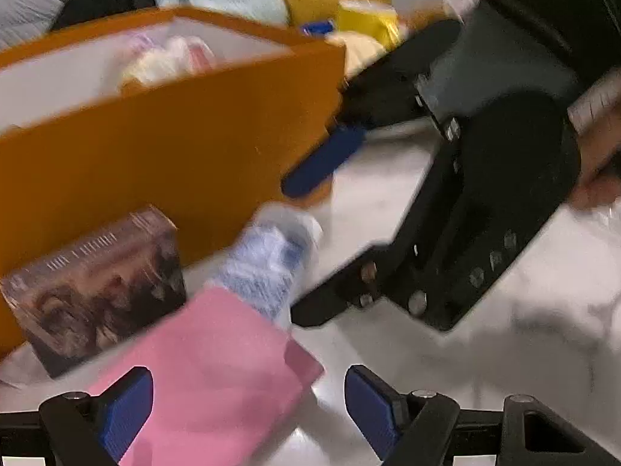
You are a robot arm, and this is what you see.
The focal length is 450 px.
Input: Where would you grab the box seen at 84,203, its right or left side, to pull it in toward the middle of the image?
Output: right
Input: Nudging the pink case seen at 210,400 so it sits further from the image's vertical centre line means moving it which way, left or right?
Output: left
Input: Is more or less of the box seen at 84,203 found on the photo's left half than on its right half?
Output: more
